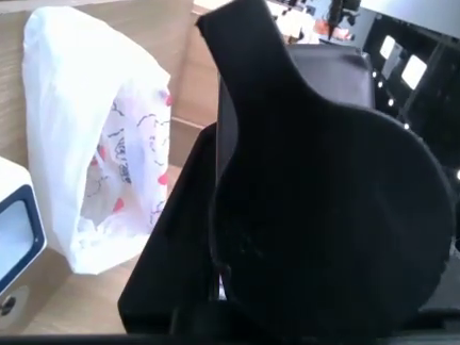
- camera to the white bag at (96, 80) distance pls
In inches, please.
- I'd estimate 13.6 inches.
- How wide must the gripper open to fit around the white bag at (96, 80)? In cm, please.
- roughly 17.2 centimeters
